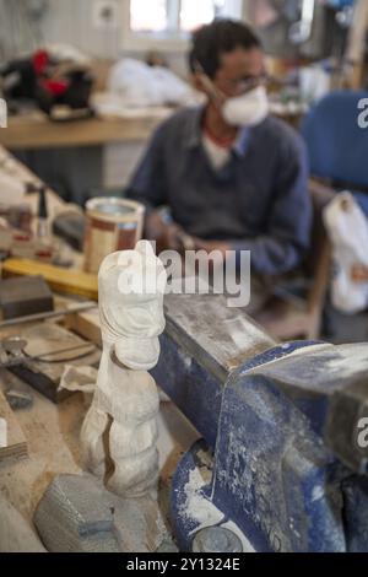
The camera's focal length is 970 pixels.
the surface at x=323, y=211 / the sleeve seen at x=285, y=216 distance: 0.1 metres
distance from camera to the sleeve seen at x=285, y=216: 2.5 metres
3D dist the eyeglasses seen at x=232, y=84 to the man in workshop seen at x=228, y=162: 0.2 metres
